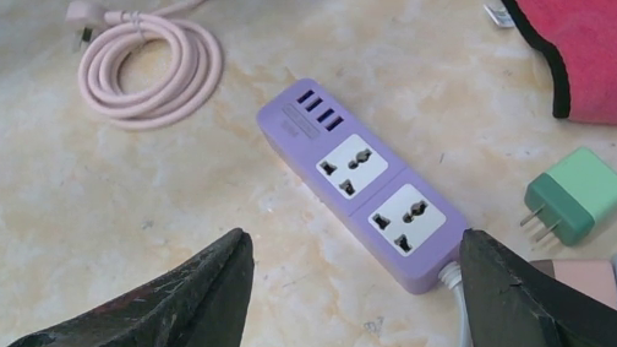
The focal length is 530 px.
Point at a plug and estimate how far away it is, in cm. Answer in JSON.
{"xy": [577, 194], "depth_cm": 30.3}
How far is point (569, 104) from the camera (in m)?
0.332
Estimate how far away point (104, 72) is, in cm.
42.5
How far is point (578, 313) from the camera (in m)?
0.087
